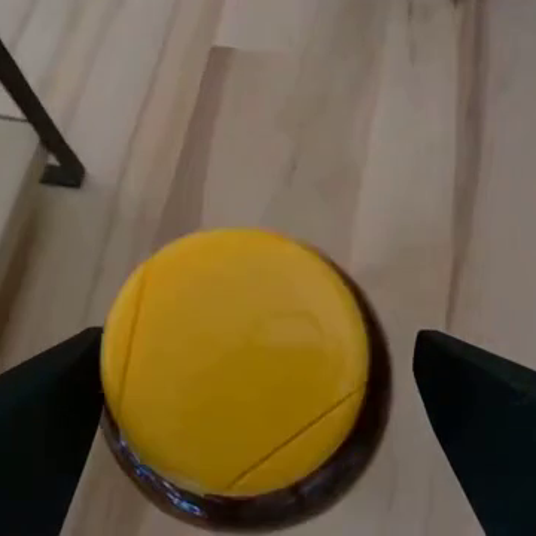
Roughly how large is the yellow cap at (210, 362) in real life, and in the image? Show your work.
True size ≈ 4.7 cm
Edge pixels: (101, 362), (367, 362)
Size in pixels = 367 - 101 = 266 px
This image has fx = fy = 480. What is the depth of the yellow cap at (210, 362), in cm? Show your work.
Distance from the camera = focal length × true size / size in pixels = 480 × 4.7 / 266 = 8.5 cm
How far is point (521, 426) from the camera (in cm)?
7.6
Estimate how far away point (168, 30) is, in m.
0.280
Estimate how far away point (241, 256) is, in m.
0.089
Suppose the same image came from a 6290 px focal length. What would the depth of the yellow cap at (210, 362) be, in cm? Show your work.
Distance from the camera = focal length × true size / size in pixels = 6290 × 4.7 / 266 = 111.1 cm
